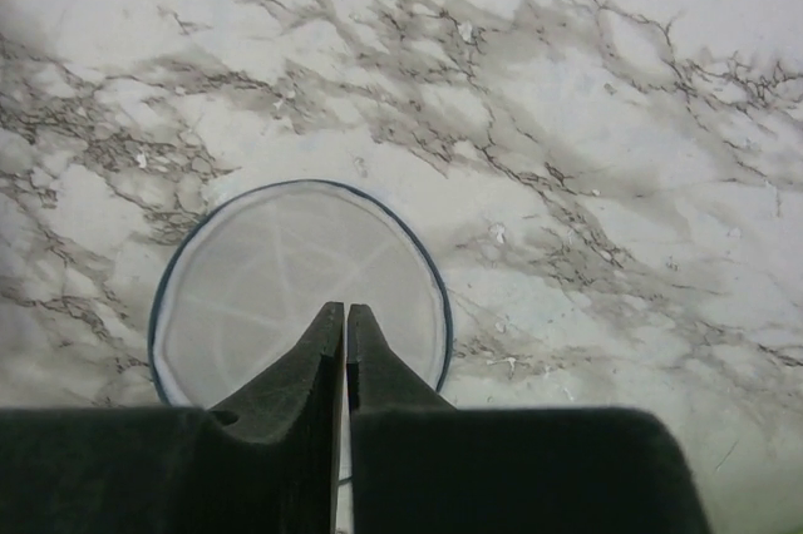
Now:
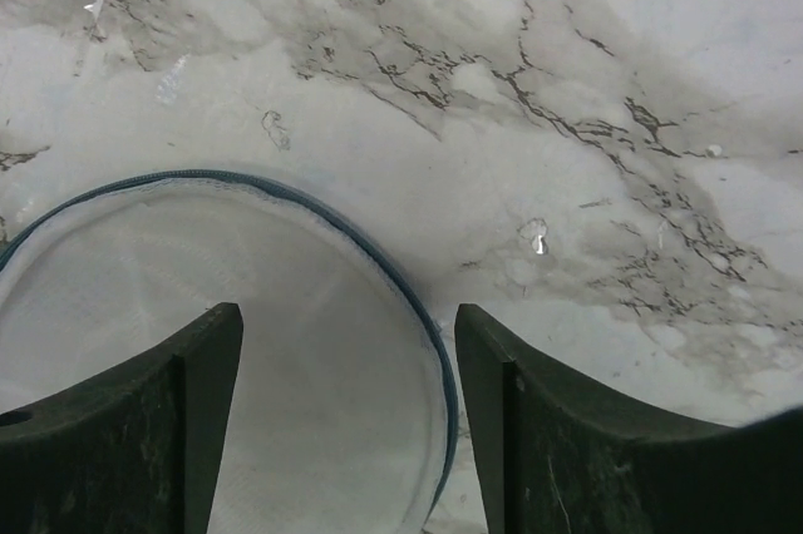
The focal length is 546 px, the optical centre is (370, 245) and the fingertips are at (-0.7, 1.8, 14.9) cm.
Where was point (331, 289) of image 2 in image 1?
[383, 249]
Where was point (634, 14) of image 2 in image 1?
[546, 123]
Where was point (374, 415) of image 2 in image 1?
[402, 330]
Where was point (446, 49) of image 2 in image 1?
[450, 133]
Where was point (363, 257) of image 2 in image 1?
[403, 233]
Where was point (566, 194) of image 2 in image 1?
[515, 211]
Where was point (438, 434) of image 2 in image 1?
[439, 346]
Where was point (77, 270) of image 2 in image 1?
[245, 228]
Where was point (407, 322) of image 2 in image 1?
[425, 273]
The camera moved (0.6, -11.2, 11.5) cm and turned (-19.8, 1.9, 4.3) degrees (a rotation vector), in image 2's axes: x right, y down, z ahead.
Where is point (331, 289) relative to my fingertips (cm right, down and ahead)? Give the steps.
Same point in image 1: (383, 249)
Lens distortion: small
Without the rotation = (383, 249) rotated by (19.8, -1.9, -4.3) degrees = (358, 53)
Shift in y = 53 − 289 = -236 px
Pixels from centre = 53 − 245 = -192 px
Depth = (focal length × move down − pixels from centre × move ahead) ÷ shift = (546 × (-11.2) − (-192) × 11.5) ÷ (-236) = (-6115.2 − (-2208)) ÷ (-236) = -3907.2 ÷ (-236) = 16.6 cm
Right of the camera = (x − centre x) × depth ÷ focal length = (331 − 370) × 16.6 ÷ 546 = -1.2 cm
Down from the camera = (y − centre y) × depth ÷ focal length = (289 − 245) × 16.6 ÷ 546 = 1.3 cm
From the fingertips = (right, down, depth) − fingertips = (-1.2, 1.3, 16.6) − (-0.7, 1.8, 14.9) = (-0.5, -0.5, 1.7) cm
Between the fingers? maybe
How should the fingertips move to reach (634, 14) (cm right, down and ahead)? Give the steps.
Same point in image 1: (546, 123)
Lens distortion: small
Without the rotation = (546, 123) rotated by (19.8, -1.9, -4.3) degrees = (534, -114)
Shift in y = -114 − 14 = -128 px
Pixels from centre = -114 − 245 = -359 px
Depth = (focal length × move down − pixels from centre × move ahead) ÷ shift = (546 × (-11.2) − (-359) × 11.5) ÷ (-128) = (-6115.2 − (-4128.5)) ÷ (-128) = -1986.7 ÷ (-128) = 15.5 cm
Right of the camera ≈ 7.6 cm
Down from the camera ≈ -6.7 cm
From the fingertips = (right, down, depth) − fingertips = (7.6, -6.7, 15.5) − (-0.7, 1.8, 14.9) = (8.3, -8.5, 0.6) cm
Between the fingers? no
